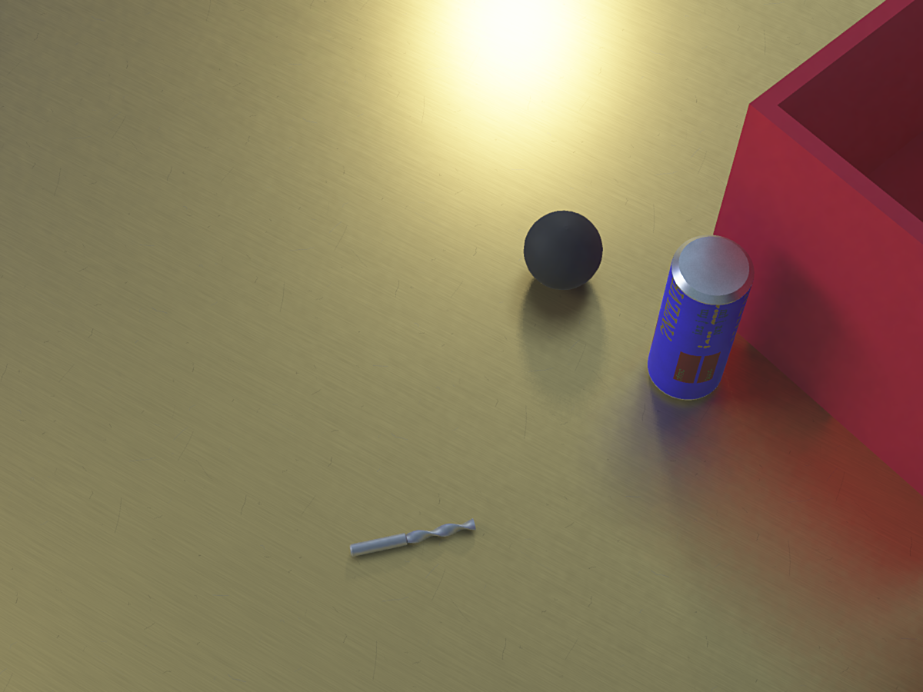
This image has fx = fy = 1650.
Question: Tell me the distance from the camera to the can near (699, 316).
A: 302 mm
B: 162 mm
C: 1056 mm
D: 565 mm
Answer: C

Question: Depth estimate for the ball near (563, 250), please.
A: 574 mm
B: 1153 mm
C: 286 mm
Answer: B

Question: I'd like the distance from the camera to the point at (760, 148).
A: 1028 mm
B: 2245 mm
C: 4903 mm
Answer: A

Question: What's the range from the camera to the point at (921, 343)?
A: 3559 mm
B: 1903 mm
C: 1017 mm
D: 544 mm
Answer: C

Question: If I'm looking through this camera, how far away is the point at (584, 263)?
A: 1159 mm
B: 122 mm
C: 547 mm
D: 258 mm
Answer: A

